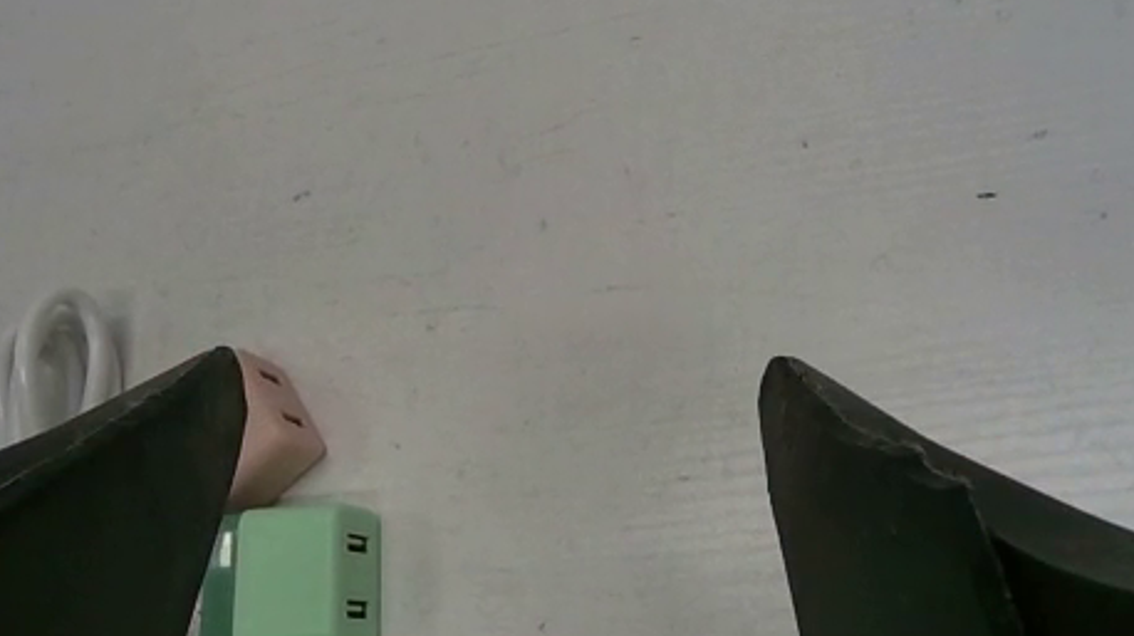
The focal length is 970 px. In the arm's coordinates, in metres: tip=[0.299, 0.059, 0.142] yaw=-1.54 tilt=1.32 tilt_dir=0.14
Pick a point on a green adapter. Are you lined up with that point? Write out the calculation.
Green adapter: pixel (288, 597)
Where the gripper would land if it went straight down: (699, 511)
Error right in the picture ≈ -0.107 m
Error up in the picture ≈ -0.022 m
Picture right, in the arm's axes = (cos(yaw), sin(yaw)) = (cos(-1.54), sin(-1.54)) = (0.031, -1.000)
Picture up, in the arm's axes = (-sin(yaw), cos(yaw)) = (1.000, 0.031)
Move = error right * picture right + error up * picture up = -0.107 * (0.031, -1.000) + (-0.022) * (1.000, 0.031) = (-0.025, 0.106) m
New position = tip + move = (0.299, 0.059) + (-0.025, 0.106) = (0.274, 0.165) m
Length of the move = sqrt((-0.025)^2 + 0.106^2) = 0.109 m
Lined up (within 0.02 m)? 0.109 >= 0.02, so no
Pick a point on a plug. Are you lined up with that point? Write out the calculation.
Plug: pixel (283, 444)
Where the gripper would land if it went straight down: (699, 511)
Error right in the picture ≈ -0.117 m
Error up in the picture ≈ 0.022 m
Picture right, in the arm's axes = (cos(yaw), sin(yaw)) = (cos(-1.54), sin(-1.54)) = (0.031, -1.000)
Picture up, in the arm's axes = (-sin(yaw), cos(yaw)) = (1.000, 0.031)
Move = error right * picture right + error up * picture up = -0.117 * (0.031, -1.000) + 0.022 * (1.000, 0.031) = (0.018, 0.118) m
New position = tip + move = (0.299, 0.059) + (0.018, 0.118) = (0.317, 0.177) m
Length of the move = sqrt(0.018^2 + 0.118^2) = 0.119 m
Lined up (within 0.02 m)? 0.119 >= 0.02, so no
